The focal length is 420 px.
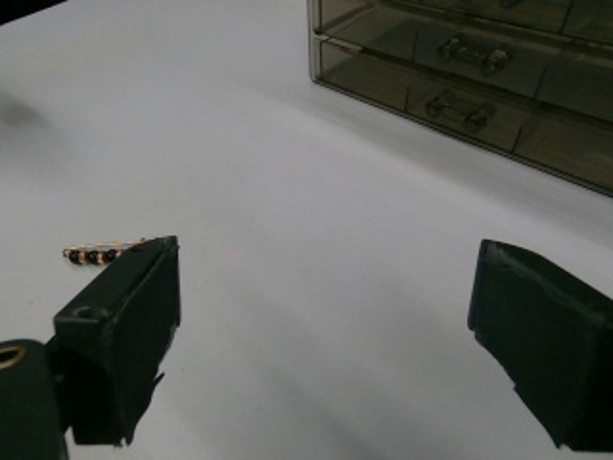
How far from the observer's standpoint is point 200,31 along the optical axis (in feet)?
1.302

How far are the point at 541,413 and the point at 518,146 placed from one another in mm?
195

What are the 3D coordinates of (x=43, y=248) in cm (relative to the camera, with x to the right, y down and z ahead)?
(-14.7, 1.0, 22.3)

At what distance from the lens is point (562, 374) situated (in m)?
0.073

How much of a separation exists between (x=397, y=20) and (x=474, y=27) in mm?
46

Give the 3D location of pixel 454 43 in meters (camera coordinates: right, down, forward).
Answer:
(0.079, -0.100, 0.227)

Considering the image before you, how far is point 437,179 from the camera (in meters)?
0.239

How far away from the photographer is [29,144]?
0.954 feet

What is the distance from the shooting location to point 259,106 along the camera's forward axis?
30.1cm

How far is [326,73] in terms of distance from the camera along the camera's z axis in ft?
0.996

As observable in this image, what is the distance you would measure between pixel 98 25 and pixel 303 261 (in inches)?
15.33

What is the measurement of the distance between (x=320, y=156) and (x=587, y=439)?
0.684ft

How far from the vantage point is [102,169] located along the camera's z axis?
266 millimetres

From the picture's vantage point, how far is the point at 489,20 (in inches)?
8.33

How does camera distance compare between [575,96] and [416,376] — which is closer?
[416,376]

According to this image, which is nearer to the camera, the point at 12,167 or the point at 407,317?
the point at 407,317

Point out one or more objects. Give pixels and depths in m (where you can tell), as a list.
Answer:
- pin (102, 255)
- drawer box (531, 98): 0.221 m

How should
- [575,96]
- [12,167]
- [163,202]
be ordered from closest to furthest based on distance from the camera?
[575,96] → [163,202] → [12,167]
